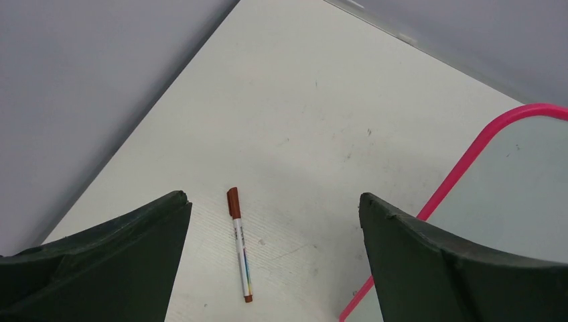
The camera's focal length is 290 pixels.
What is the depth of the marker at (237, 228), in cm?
35.9
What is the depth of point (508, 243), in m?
0.220
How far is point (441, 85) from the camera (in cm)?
53.1
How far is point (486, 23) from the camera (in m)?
0.504
